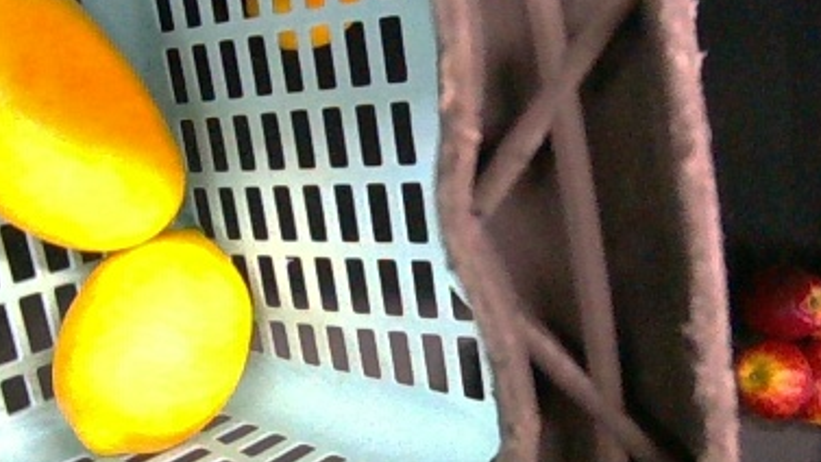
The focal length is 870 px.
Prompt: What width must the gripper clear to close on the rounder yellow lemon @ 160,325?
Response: 0.068 m

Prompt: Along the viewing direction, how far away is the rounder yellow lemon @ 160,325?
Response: 0.282 m

